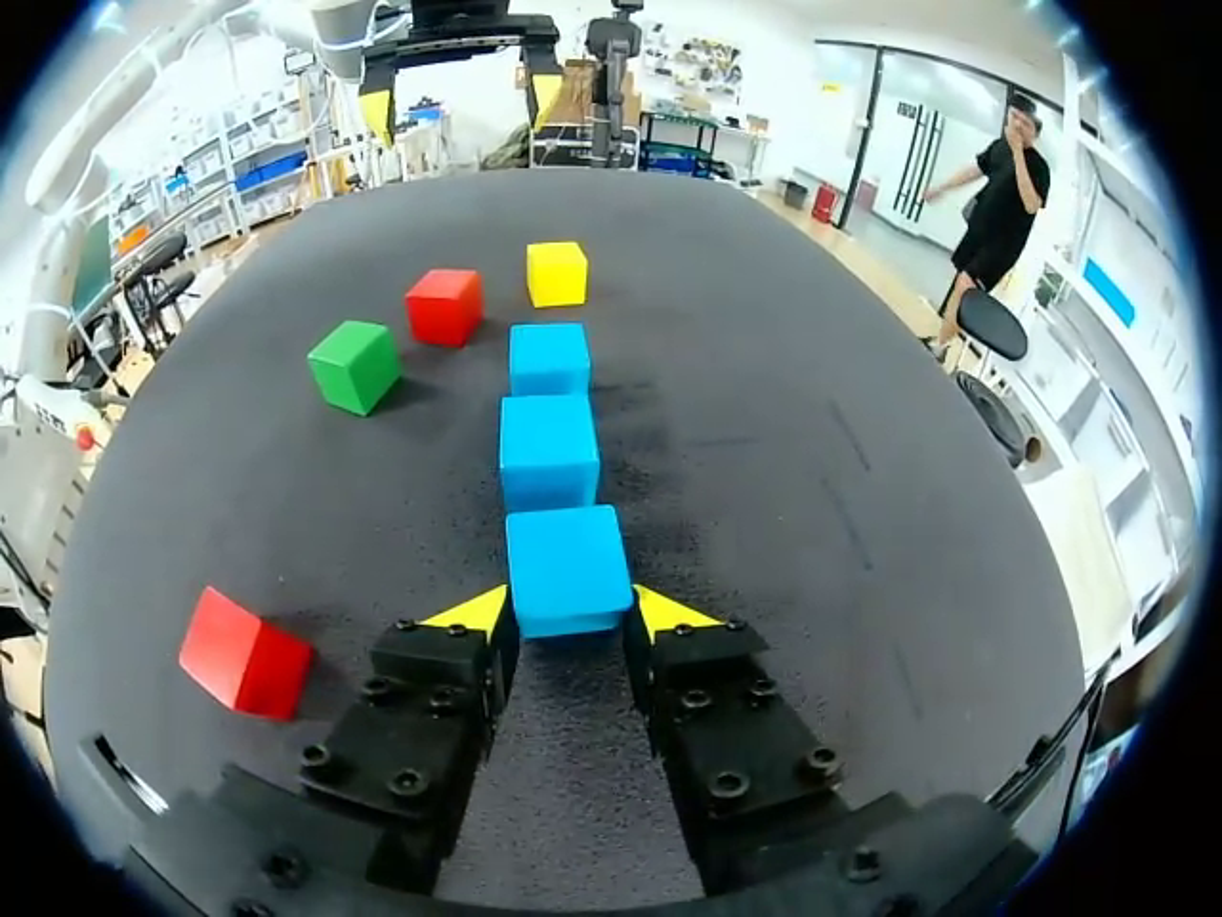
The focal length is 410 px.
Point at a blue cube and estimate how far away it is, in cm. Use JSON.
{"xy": [566, 566], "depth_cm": 9.3}
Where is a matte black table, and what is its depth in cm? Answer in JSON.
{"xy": [821, 478], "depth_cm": 15.4}
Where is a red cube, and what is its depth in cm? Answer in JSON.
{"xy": [442, 308], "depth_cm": 18.3}
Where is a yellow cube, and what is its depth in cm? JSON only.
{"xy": [554, 272], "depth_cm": 21.2}
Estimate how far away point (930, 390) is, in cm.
20.8
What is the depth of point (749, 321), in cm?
23.1
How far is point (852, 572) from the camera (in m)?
0.125
